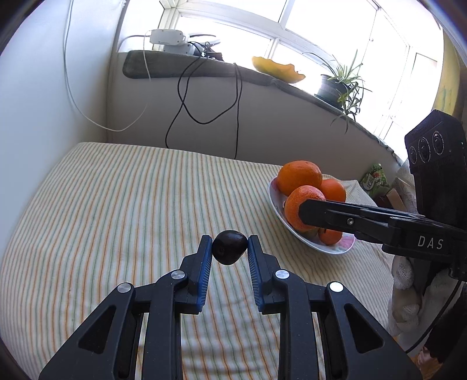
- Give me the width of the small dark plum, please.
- Approximately 2.1 cm
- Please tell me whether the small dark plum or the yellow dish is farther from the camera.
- The yellow dish
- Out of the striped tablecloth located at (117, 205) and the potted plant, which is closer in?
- The striped tablecloth
